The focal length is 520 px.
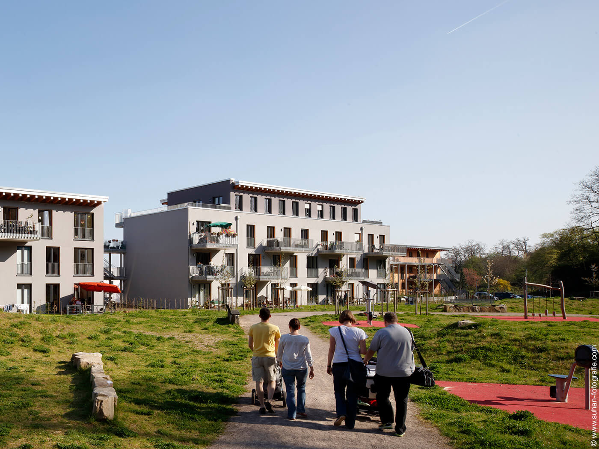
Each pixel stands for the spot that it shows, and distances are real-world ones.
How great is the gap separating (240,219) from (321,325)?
22.9m

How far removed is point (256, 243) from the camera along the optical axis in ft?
154

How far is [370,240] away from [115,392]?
163ft

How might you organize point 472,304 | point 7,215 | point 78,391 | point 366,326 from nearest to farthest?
point 78,391, point 366,326, point 7,215, point 472,304

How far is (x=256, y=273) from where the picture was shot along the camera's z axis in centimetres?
4519

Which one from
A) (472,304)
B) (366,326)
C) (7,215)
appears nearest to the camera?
(366,326)

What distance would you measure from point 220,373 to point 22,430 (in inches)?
230

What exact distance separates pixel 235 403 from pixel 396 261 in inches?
2386

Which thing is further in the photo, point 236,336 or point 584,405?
point 236,336

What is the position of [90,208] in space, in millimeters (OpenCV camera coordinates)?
(-15211, -1139, 37688)

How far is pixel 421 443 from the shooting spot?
7.68 metres

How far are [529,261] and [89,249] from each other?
5342 centimetres

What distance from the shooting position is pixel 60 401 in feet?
30.8

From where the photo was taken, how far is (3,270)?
111 ft

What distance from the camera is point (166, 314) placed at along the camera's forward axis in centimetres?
2820

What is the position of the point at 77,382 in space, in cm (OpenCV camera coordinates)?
(-477, 339, 1109)

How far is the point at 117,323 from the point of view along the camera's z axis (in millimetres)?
22516

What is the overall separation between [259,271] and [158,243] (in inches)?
355

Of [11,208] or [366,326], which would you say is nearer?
[366,326]

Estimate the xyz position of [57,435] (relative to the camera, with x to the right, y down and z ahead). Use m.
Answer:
(-3.51, 3.05, 7.49)

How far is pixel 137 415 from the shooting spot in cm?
881

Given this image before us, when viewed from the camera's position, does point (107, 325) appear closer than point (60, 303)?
Yes

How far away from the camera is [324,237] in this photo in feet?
174
